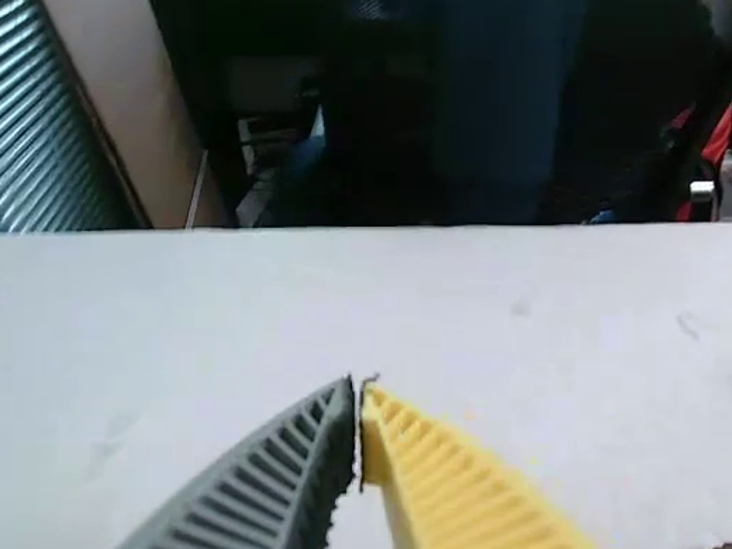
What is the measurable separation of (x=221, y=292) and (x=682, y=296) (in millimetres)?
310

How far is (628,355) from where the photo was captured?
1.228 feet

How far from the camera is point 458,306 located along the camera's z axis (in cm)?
41.9

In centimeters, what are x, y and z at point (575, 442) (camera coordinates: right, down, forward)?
(11.0, 8.9, 33.2)

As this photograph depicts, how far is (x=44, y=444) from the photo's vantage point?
363 mm

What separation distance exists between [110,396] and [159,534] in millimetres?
323

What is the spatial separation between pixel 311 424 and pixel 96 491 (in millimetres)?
273

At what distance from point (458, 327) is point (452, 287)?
0.129ft

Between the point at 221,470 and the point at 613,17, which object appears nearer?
the point at 221,470

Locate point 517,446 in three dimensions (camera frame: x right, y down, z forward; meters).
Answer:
(0.080, 0.091, 0.333)

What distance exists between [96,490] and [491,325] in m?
0.241

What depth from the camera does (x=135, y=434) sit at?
0.360m

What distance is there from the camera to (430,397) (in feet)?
1.184

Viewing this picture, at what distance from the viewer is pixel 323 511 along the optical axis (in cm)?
10.0

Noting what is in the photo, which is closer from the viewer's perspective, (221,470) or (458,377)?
(221,470)

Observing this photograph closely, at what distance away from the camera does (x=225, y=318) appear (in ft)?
1.392

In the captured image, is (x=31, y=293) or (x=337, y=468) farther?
(x=31, y=293)

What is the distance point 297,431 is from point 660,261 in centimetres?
39.7

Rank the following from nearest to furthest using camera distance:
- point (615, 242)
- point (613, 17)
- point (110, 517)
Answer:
point (110, 517), point (615, 242), point (613, 17)

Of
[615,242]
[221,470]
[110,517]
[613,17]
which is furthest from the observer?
[613,17]

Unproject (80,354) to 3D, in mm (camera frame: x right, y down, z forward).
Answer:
(-181, 50, 416)

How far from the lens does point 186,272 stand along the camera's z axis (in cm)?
47.0

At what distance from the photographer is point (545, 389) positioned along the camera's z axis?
360 millimetres
